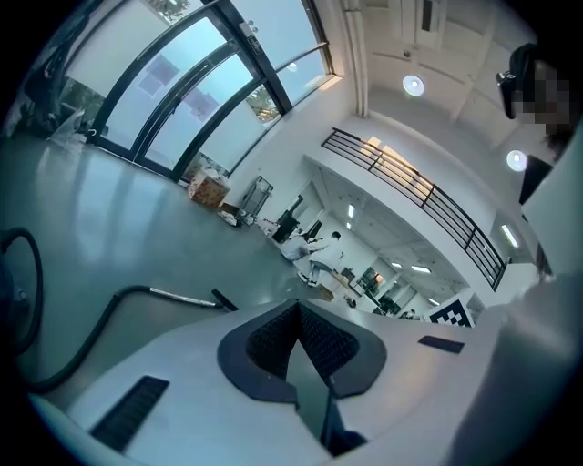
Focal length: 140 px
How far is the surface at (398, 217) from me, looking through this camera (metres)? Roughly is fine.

Approximately 2.58 m.

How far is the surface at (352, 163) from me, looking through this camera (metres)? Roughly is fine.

Approximately 3.04 m.

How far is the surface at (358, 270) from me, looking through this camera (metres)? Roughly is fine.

Approximately 6.92 m.

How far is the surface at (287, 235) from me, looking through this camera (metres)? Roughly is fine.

Approximately 5.07 m.

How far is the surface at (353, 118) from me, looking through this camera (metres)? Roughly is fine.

Approximately 3.43 m.

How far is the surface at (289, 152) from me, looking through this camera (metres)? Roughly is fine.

Approximately 3.14 m.

